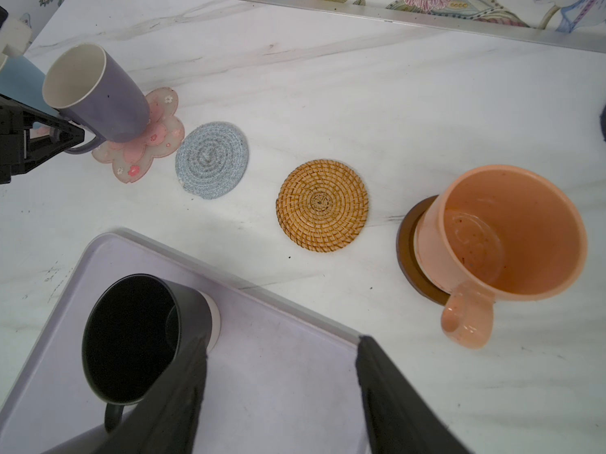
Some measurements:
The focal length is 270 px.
1. Would pulling the pink flower coaster at 148,147 to the right bring it closer to the centre of the photo?
A: no
B: yes
B
2. Which edge of the photo, left or right, is the purple-grey cup at 97,94 nearer to?
A: right
B: left
B
3. Which way would a fan aimed from the peach cup at 503,238 at the purple-grey cup at 97,94 push the air, right or left as seen by the camera?
A: left
B: right
A
4. To bring the dark brown coaster at 408,259 to the middle of the view, should the viewport pan right or left?
A: left
B: right
B
5. If the photo were flipped vertically, which side would the pink flower coaster at 148,147 be on, right or left?
A: left
B: right
A
6. Which side of the image, left or right, is nearer to the dark brown coaster at 408,259?
A: right
B: left
A
